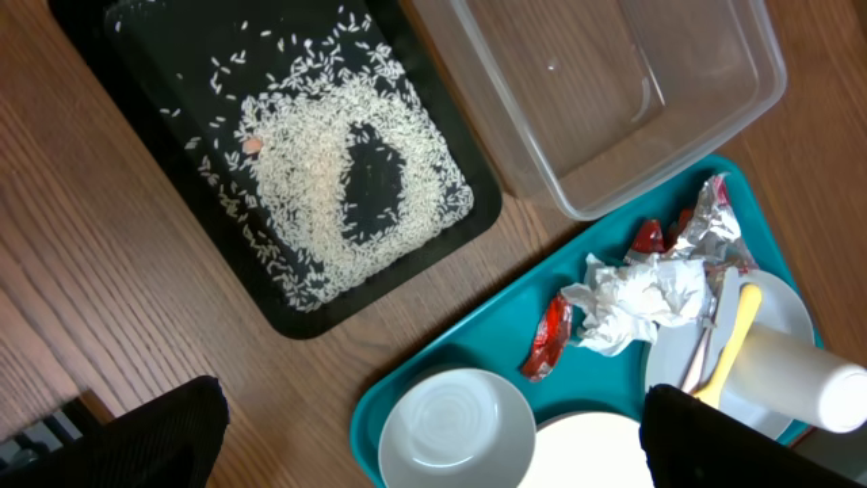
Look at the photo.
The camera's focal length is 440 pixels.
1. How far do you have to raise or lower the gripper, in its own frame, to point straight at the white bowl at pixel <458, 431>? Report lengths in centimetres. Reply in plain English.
The gripper's vertical error to the white bowl at pixel <458, 431>, expressed in its own frame, is 23.3 cm down.
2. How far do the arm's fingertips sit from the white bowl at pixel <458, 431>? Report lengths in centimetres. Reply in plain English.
From the end effector fingertips to the white bowl at pixel <458, 431> it is 30.3 cm.
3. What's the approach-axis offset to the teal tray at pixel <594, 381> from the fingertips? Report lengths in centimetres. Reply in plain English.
Moving straight along its axis, the tool tip reaches the level of the teal tray at pixel <594, 381> after 23.1 cm.
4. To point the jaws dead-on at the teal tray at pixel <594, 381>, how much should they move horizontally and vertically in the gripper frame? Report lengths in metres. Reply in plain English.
In gripper coordinates, pointing the fingers straight at the teal tray at pixel <594, 381> calls for a shift of 0.144 m to the right and 0.212 m down.
